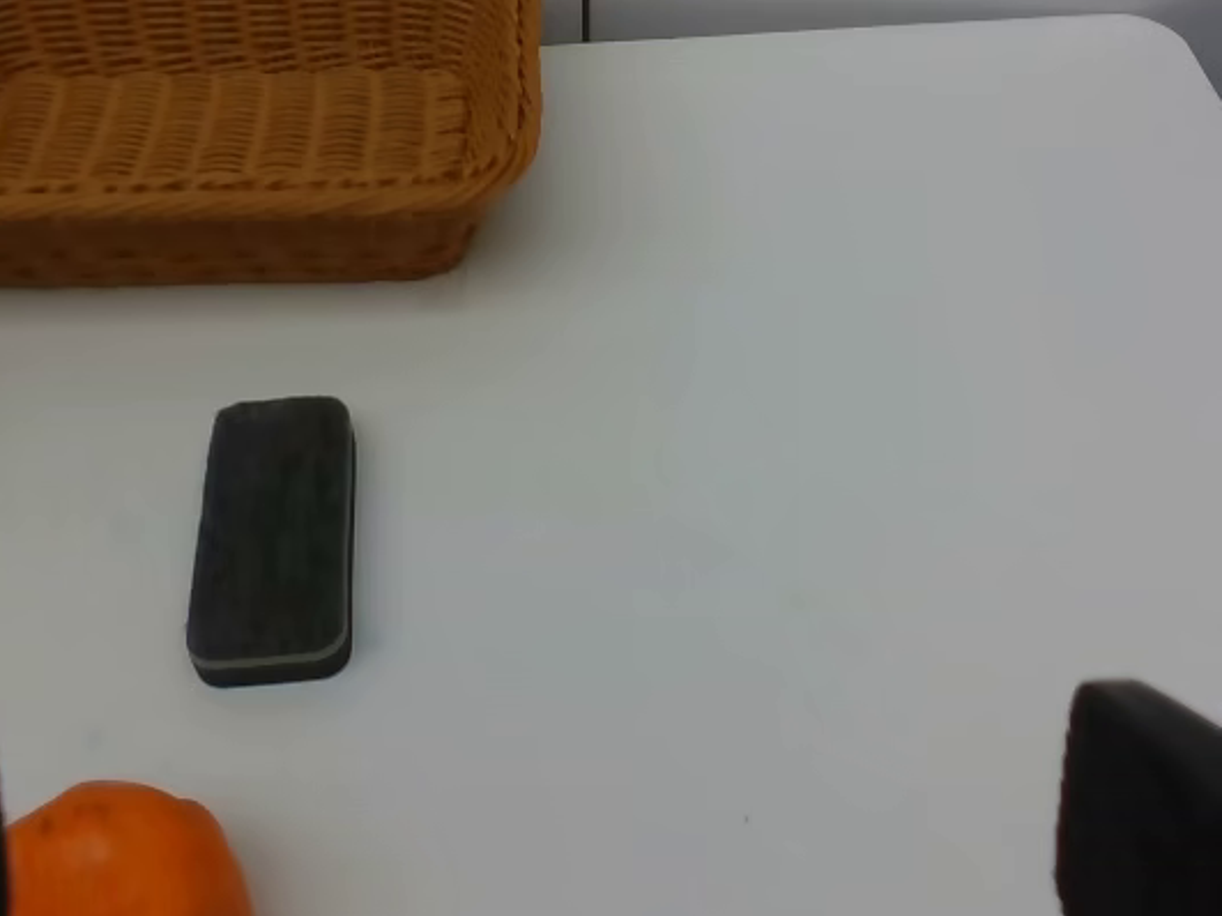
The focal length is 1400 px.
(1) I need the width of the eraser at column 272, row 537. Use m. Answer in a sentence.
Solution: The breadth of the eraser at column 272, row 537 is about 0.050 m.
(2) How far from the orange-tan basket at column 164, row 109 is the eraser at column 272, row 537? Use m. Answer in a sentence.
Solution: As the crow flies, the eraser at column 272, row 537 to the orange-tan basket at column 164, row 109 is 0.274 m.
